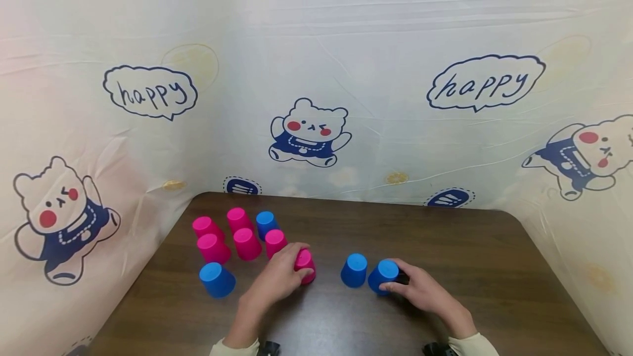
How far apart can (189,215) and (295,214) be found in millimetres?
316

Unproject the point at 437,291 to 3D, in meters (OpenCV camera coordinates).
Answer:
(0.209, 0.236, 0.435)

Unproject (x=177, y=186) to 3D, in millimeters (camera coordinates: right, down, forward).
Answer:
(-418, 28, 657)

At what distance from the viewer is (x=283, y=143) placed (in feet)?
1.861

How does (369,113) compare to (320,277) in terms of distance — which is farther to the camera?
(320,277)

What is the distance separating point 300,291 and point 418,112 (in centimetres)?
49.9

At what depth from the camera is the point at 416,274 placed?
1.525 feet

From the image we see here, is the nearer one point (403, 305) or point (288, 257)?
point (288, 257)

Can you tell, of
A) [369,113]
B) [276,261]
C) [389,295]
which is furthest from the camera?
[389,295]

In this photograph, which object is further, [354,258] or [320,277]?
[320,277]

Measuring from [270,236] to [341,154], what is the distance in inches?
10.88

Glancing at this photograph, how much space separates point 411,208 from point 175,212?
72.7cm

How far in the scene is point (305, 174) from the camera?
659mm

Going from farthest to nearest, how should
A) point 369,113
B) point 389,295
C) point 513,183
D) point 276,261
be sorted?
point 513,183 → point 389,295 → point 369,113 → point 276,261

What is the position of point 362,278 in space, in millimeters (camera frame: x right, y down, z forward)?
(86, 261, 543)

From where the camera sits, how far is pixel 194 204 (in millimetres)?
743

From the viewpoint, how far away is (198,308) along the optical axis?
50.3 centimetres

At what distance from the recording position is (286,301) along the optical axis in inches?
20.37

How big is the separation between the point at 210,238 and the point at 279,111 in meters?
0.358

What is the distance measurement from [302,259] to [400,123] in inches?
14.83

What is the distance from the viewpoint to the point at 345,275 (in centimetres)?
55.2

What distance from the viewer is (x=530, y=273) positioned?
0.583m

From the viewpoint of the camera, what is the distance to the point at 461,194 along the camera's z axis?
68.9 cm
